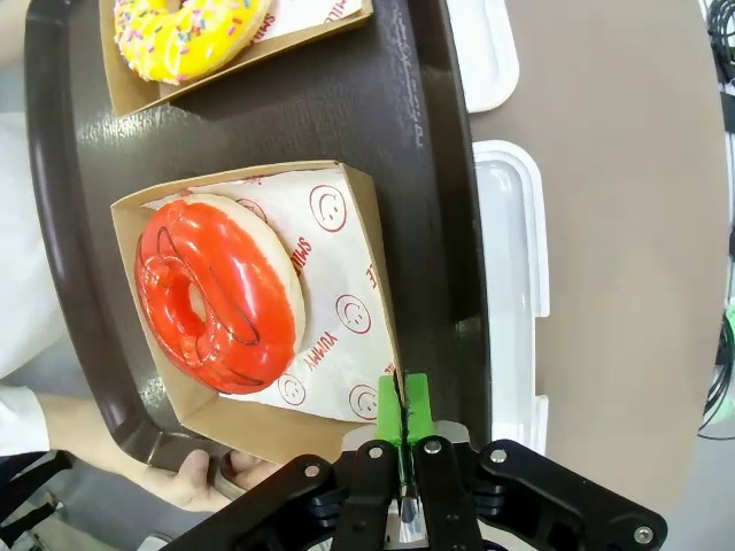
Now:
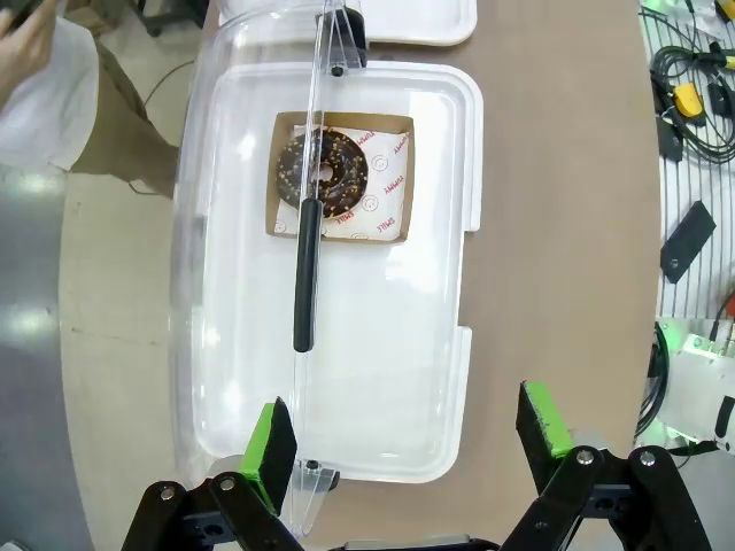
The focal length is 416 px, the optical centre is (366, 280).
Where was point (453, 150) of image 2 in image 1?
[514, 232]
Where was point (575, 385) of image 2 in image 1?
[643, 412]
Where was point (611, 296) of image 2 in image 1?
[677, 334]
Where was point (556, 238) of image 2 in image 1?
[624, 294]
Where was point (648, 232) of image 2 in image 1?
[715, 265]
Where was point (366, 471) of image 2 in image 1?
hidden
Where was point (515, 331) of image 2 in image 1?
[587, 381]
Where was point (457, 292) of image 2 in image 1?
[532, 369]
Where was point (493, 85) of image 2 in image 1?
[547, 140]
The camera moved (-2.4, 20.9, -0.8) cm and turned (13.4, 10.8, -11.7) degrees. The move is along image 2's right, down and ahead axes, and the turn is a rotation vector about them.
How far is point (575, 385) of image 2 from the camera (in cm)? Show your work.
Match in image 1: (643, 412)
Lens distortion: too large to triangulate
Estimated depth ≈ 43.8 cm
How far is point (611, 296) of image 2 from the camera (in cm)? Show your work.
Match in image 1: (677, 334)
Lens distortion: too large to triangulate
Estimated depth ≈ 43.2 cm
